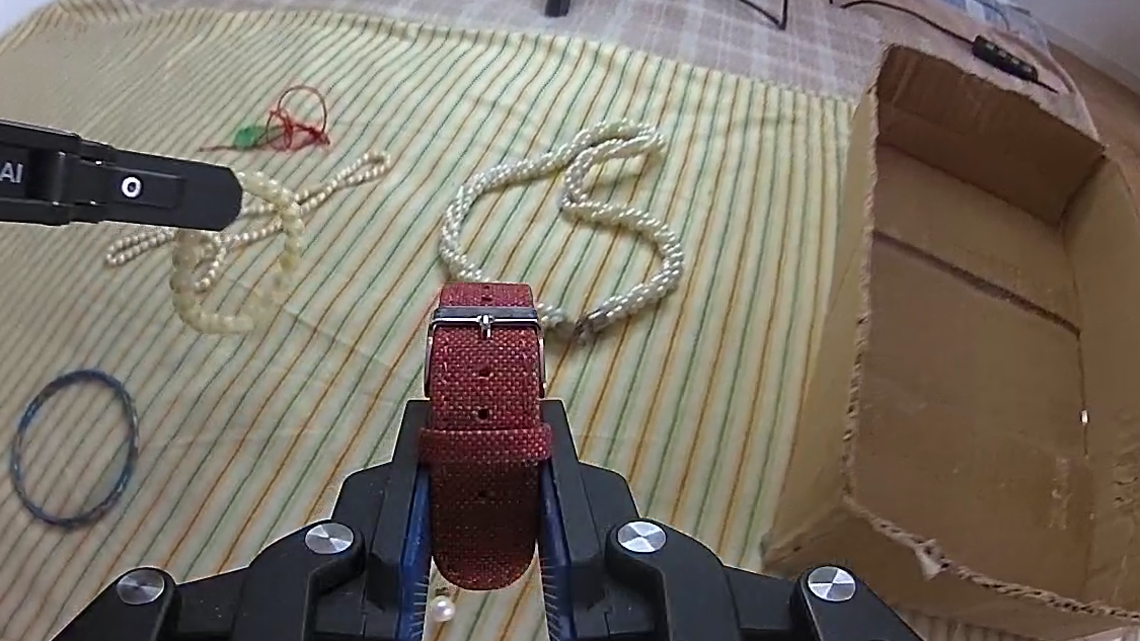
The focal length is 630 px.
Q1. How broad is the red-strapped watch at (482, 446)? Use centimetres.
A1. 2.1 centimetres

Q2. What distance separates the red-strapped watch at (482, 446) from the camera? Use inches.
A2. 3.7 inches

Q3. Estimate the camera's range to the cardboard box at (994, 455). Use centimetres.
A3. 17.9 centimetres

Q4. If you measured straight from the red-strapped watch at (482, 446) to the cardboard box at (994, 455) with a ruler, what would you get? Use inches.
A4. 9.0 inches

